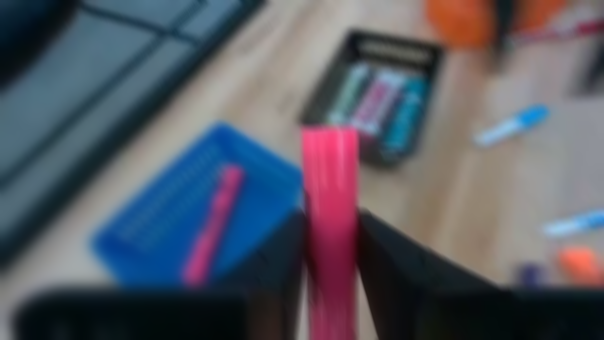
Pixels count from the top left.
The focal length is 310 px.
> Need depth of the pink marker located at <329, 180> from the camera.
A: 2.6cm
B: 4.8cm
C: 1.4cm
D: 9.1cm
D
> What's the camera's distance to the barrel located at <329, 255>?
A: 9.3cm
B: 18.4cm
A
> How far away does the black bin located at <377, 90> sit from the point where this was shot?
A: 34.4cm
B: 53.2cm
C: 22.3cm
A
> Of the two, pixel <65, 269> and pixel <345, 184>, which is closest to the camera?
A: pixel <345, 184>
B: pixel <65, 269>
A
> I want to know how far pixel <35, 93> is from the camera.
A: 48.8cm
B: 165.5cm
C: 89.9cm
B
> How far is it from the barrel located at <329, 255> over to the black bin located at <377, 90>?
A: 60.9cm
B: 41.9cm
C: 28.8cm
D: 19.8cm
C
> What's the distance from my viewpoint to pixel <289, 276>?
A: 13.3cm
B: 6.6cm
B
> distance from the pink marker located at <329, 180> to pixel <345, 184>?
0.5cm
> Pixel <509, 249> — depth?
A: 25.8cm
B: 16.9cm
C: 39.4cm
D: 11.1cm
A
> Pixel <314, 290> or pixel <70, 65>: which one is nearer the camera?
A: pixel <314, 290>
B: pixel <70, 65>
A
